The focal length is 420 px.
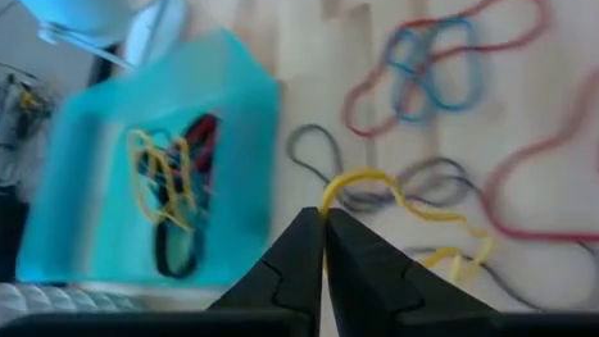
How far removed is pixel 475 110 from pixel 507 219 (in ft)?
0.220

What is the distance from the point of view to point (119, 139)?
0.466 metres

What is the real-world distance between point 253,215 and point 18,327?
261mm

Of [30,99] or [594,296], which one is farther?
[30,99]

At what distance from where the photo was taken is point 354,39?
31.7cm

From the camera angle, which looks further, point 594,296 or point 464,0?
point 464,0

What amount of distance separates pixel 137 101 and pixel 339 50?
0.710 ft

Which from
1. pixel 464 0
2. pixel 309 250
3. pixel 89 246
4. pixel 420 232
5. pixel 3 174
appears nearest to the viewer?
pixel 309 250

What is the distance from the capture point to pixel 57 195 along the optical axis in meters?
0.420

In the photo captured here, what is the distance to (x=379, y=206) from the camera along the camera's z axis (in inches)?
10.53

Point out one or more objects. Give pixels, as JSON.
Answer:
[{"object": "yellow band", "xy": [367, 177]}]

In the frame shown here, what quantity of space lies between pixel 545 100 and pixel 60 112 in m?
0.438

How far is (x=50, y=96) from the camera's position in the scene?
268.6 centimetres

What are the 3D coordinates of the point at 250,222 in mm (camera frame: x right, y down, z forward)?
(-34, 37, 290)

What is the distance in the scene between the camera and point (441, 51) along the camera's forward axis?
0.272 meters

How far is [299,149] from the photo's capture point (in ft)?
1.040

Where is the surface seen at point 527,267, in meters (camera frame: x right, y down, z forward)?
(0.115, 0.050, 0.213)

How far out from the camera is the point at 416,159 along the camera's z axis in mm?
263
